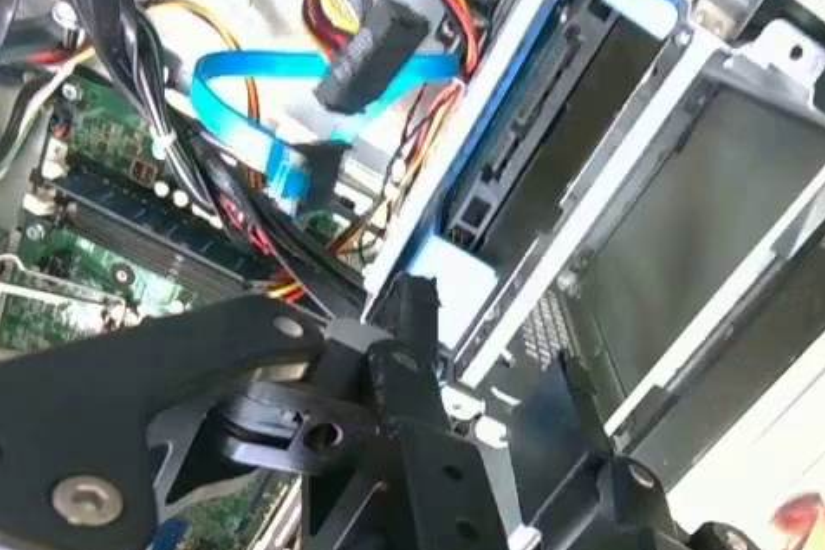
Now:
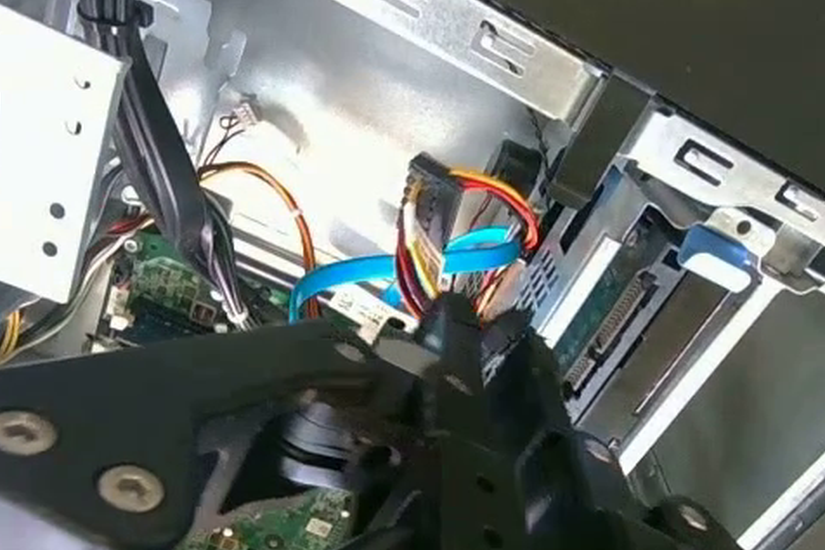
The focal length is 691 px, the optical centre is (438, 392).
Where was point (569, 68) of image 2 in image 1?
out of view
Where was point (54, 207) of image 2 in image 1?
out of view
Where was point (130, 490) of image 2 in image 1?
on the gripper
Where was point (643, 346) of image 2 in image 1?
[567, 116]
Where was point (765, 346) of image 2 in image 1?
[716, 204]
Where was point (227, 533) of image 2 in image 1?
hidden
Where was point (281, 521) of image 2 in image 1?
hidden
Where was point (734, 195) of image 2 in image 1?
out of view
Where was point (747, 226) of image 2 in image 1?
out of view
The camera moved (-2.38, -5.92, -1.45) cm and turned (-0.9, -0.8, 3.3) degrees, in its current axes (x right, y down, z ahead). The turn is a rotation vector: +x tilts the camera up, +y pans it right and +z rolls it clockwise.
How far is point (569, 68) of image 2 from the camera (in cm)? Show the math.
Match in image 1: out of view, so can't triangulate
Estimated depth ≈ 13.0 cm
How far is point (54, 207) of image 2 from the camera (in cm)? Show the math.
Match in image 1: out of view, so can't triangulate
Estimated depth ≈ 15.3 cm
